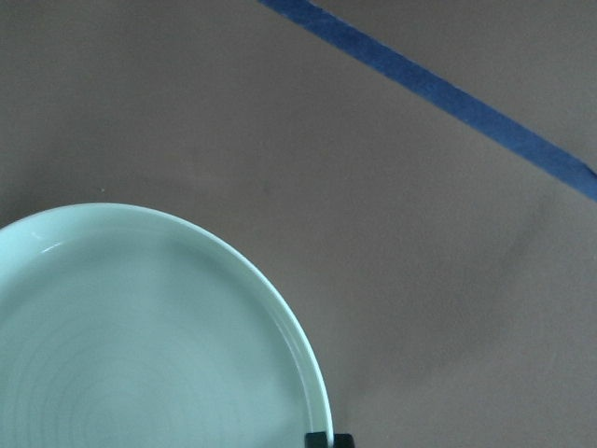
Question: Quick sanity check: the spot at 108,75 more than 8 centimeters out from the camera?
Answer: yep

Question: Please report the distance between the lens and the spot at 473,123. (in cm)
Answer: about 16.3 centimeters

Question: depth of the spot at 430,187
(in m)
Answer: about 0.165 meters

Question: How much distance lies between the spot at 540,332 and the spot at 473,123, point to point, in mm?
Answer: about 81 millimeters

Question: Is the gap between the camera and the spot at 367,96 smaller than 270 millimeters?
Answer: yep

